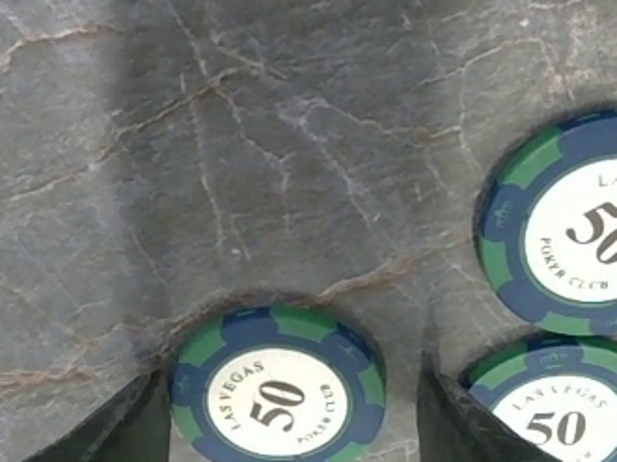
Which sits further from the lens, point (x=319, y=47) or point (x=606, y=377)?
point (x=606, y=377)
Can you measure point (x=606, y=377) to point (x=537, y=179), in millimeters? A rough figure will do.
43 mm
What distance separates point (x=479, y=274) from the camera, in millimeters? A rough figure will do.
137 mm
